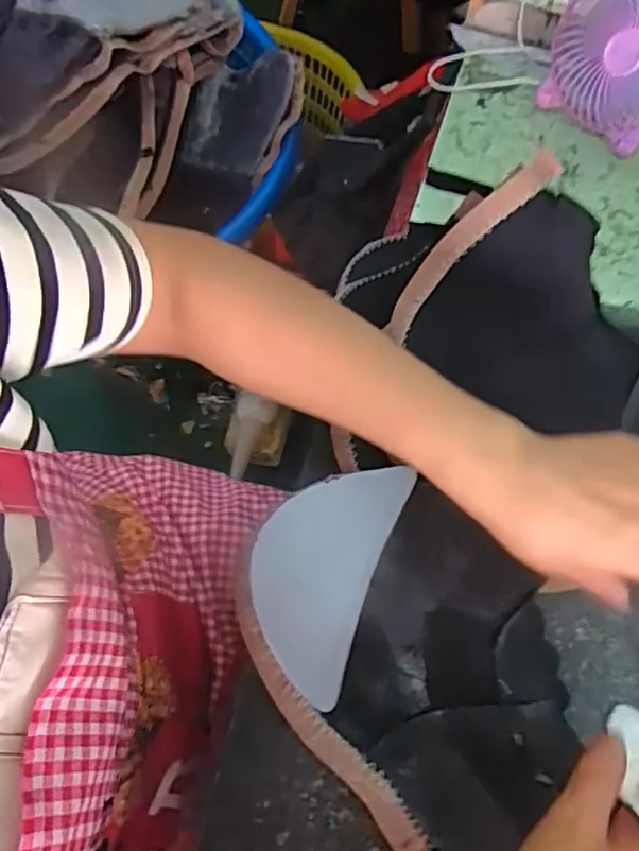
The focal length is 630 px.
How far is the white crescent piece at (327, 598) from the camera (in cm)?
40.6
